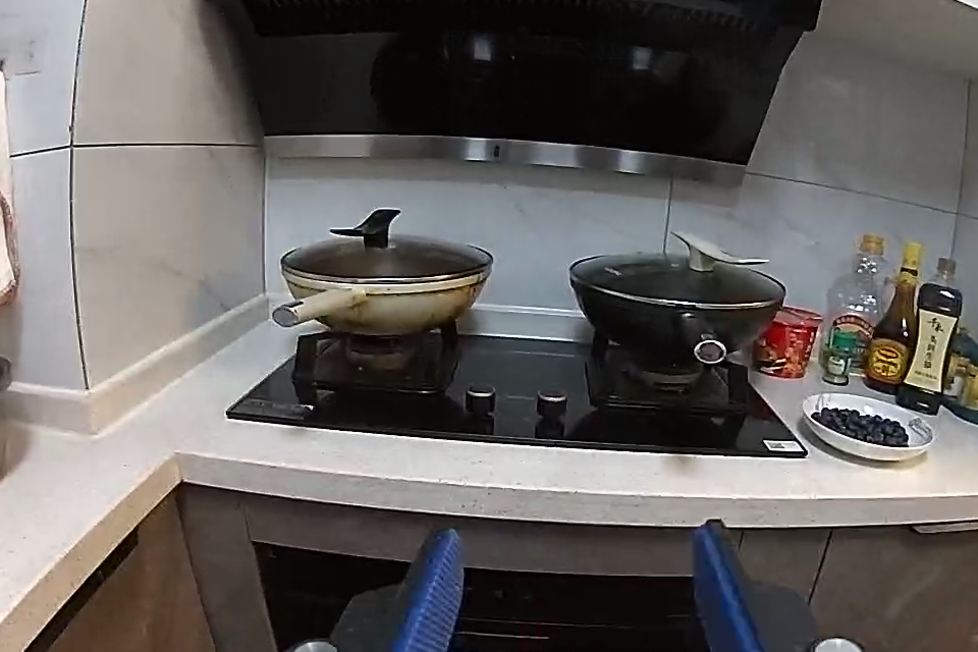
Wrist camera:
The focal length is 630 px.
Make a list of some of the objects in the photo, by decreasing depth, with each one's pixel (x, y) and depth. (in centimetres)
- red container: [784, 349], 108.7 cm
- dark sauce bottle: [922, 387], 98.0 cm
- black gas stove: [448, 383], 90.4 cm
- plate of blueberries: [855, 426], 83.7 cm
- stainless steel pot: [675, 314], 79.5 cm
- stainless steel pot: [368, 280], 79.0 cm

